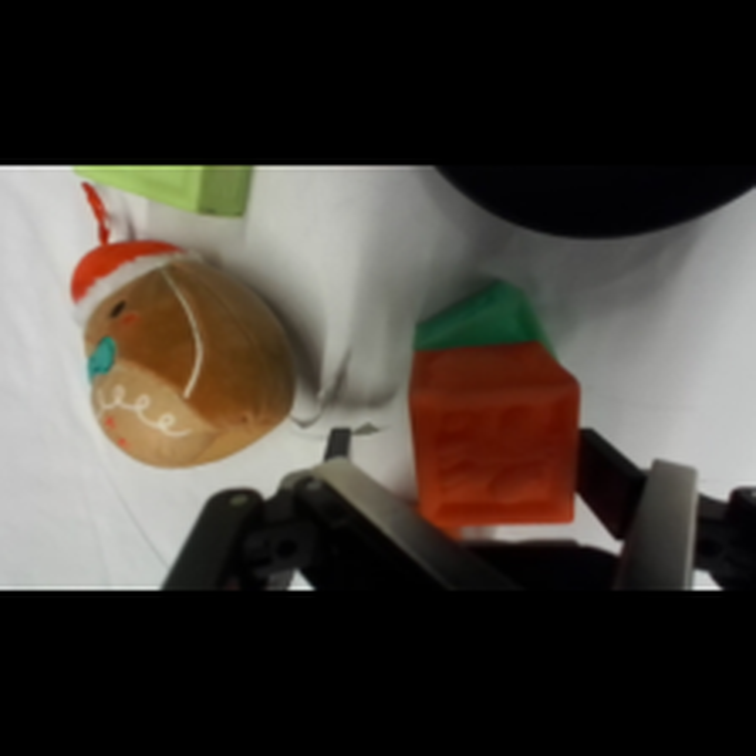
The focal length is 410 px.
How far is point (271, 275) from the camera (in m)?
0.230
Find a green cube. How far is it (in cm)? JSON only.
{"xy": [207, 190], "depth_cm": 17.9}
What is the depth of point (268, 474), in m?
0.270
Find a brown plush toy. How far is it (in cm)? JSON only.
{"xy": [190, 366], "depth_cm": 16.3}
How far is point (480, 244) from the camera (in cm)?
21.6
